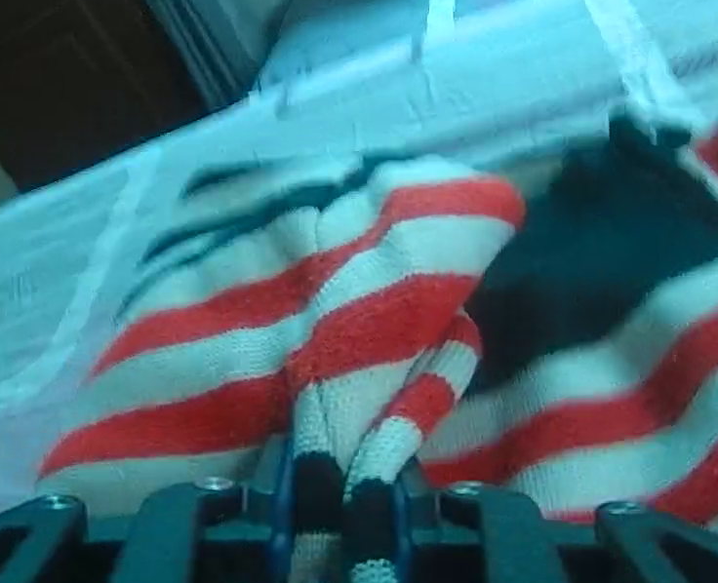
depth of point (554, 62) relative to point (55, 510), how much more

11.3in

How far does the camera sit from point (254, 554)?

3.8in

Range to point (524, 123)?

13.5in

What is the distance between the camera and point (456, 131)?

14.4in

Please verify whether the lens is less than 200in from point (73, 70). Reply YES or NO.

YES

